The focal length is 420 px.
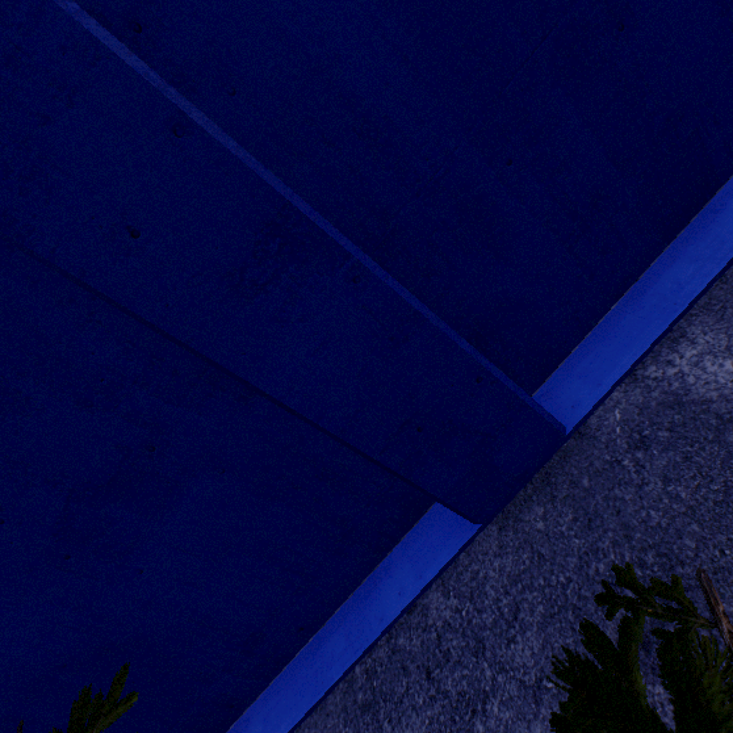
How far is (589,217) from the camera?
2973mm

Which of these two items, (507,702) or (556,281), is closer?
(507,702)

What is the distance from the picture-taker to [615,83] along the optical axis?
104 inches

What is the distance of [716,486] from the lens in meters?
2.23

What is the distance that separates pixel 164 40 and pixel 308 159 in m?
0.88

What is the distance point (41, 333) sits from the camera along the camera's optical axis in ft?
8.09

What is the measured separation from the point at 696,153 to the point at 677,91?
48 centimetres

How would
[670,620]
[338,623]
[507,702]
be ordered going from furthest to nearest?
[338,623], [507,702], [670,620]

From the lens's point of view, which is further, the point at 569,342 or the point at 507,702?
the point at 569,342

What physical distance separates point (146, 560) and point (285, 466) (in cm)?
124

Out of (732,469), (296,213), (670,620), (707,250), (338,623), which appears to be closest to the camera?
(670,620)

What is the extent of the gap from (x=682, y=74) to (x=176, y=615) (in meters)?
5.45

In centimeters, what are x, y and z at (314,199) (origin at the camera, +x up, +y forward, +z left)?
(102, 251, 31)

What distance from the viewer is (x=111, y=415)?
9.01 feet

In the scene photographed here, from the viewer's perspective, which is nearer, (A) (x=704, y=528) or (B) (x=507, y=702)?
(A) (x=704, y=528)

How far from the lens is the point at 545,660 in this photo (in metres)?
2.44

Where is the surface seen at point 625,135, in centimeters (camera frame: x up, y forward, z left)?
(159, 280, -179)

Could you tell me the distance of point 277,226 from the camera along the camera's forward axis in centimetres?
206

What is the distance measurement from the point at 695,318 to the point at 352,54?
276cm

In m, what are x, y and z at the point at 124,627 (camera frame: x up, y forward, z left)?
(-2.03, 3.41, 1.90)

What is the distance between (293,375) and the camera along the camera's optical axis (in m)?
2.39

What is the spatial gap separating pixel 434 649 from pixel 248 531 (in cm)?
158

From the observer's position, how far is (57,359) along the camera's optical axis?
2540 millimetres
